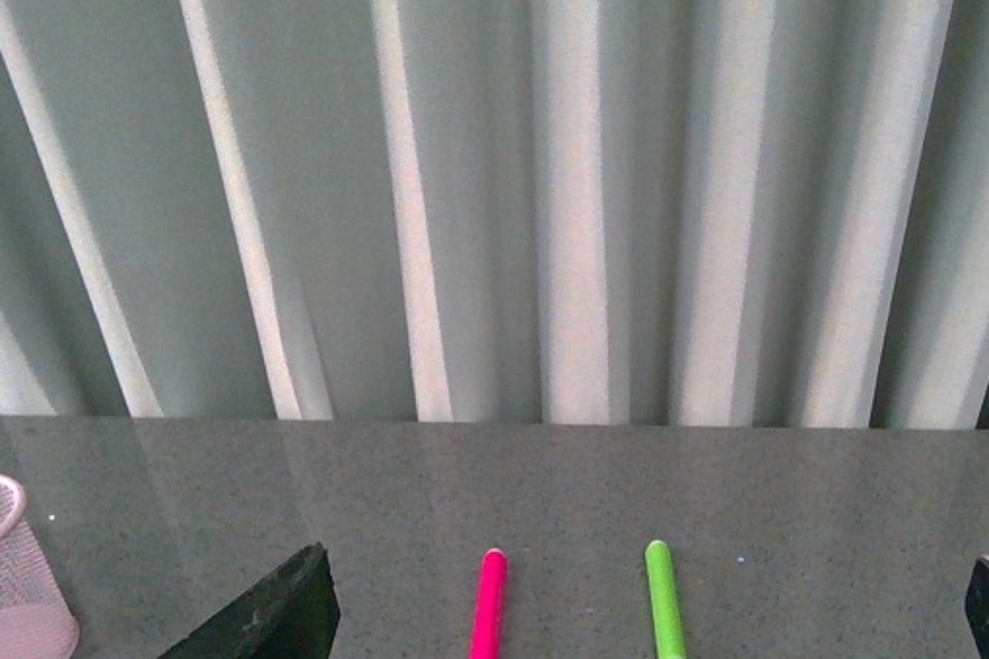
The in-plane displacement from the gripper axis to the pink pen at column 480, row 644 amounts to 0.06m left and 0.27m down.
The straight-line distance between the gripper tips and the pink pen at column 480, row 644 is 0.36m.
